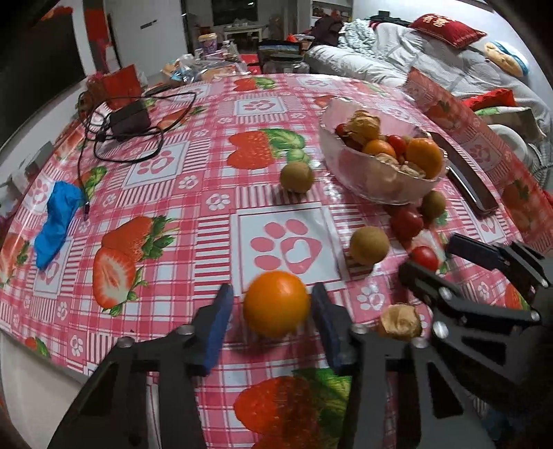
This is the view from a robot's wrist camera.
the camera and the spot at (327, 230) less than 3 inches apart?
no
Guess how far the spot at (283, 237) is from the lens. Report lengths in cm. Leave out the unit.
14.7
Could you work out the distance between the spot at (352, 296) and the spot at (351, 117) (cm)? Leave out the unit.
15.8
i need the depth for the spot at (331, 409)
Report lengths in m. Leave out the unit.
0.085
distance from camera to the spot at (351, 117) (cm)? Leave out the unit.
16.8
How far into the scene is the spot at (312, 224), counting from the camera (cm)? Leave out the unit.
15.3
